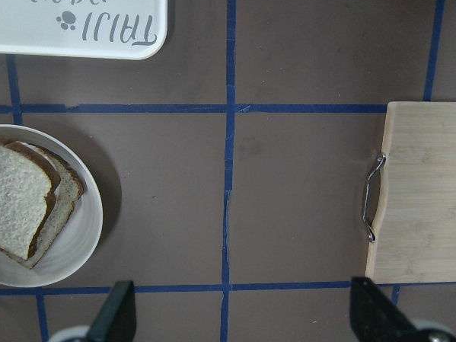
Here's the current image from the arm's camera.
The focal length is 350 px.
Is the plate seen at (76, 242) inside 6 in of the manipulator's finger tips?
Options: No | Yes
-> No
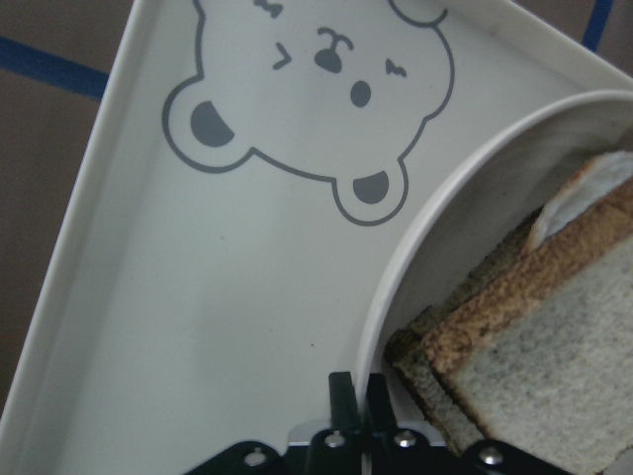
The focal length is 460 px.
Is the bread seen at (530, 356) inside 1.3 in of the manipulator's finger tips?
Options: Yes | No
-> No
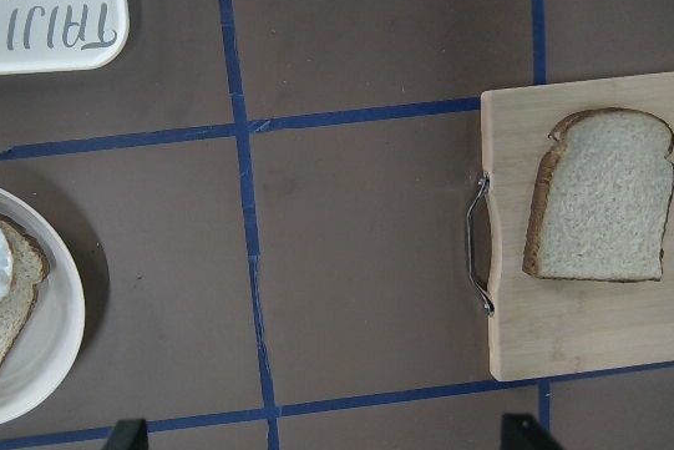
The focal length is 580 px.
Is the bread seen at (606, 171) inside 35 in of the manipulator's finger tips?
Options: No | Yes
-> Yes
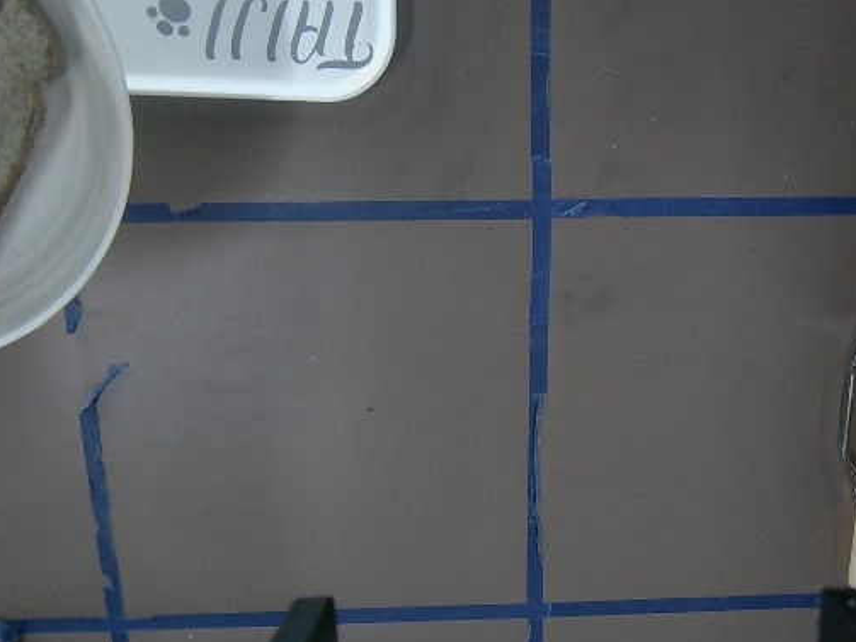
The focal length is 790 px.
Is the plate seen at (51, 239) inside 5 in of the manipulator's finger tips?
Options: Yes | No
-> No
